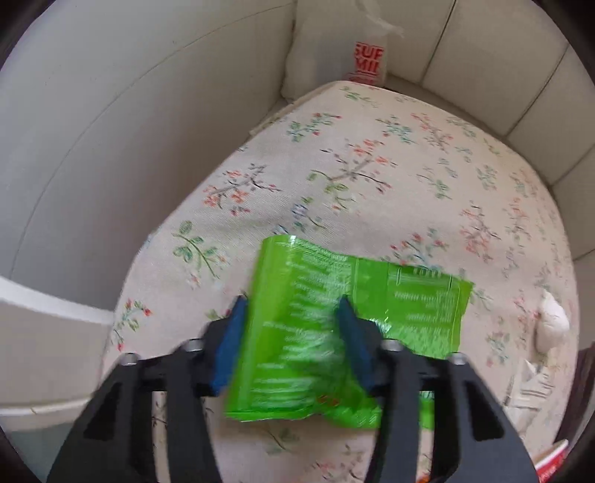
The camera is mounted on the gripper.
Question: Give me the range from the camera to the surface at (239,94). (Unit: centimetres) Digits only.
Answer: 36.4

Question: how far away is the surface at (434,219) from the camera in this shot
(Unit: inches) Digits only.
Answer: 5.9

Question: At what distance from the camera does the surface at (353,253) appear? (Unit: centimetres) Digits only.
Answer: 13.6

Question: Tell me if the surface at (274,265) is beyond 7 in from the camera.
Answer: nope

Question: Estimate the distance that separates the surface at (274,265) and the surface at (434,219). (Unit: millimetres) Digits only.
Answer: 126

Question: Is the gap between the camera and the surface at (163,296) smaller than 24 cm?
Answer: yep

